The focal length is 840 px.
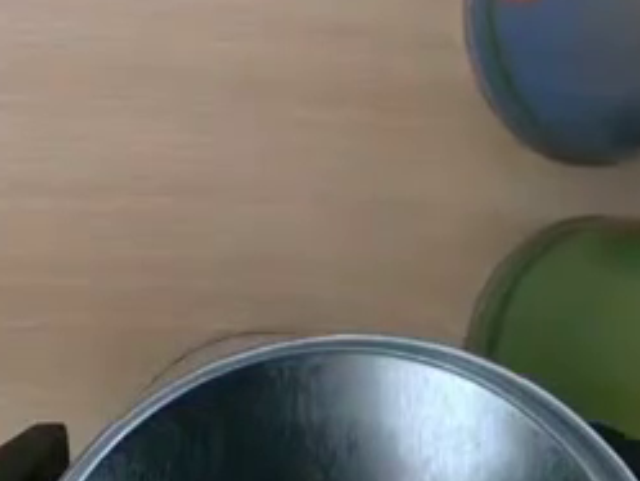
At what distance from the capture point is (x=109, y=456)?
73mm

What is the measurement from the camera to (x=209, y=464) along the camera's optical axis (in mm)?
75

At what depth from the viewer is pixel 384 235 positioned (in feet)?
0.640

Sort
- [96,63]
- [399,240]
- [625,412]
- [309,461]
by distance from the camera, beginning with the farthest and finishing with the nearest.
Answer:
1. [399,240]
2. [96,63]
3. [625,412]
4. [309,461]

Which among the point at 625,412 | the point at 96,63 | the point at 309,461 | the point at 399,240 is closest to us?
the point at 309,461

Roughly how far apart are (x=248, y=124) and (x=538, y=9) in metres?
0.063

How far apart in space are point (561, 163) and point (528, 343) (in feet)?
0.160

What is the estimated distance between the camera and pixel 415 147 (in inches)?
7.75

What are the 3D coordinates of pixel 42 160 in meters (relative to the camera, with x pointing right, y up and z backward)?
(-0.058, 0.016, -0.170)

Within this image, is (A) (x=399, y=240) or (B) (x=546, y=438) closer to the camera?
(B) (x=546, y=438)

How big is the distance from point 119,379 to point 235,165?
0.174 ft

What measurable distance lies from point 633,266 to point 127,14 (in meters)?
0.114

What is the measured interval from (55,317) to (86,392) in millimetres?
17

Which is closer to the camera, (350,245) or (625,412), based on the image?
(625,412)

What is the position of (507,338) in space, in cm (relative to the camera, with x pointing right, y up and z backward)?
(4.2, -2.2, -19.1)

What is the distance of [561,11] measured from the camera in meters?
0.164

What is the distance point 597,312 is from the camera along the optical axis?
166 mm

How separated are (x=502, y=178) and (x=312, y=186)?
0.048 meters

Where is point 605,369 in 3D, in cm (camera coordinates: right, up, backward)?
(5.3, -2.4, -15.8)

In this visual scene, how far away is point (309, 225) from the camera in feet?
0.620

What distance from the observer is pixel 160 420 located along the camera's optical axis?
0.248ft

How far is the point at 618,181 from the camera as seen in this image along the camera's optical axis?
0.215 meters

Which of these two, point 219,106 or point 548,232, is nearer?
point 219,106
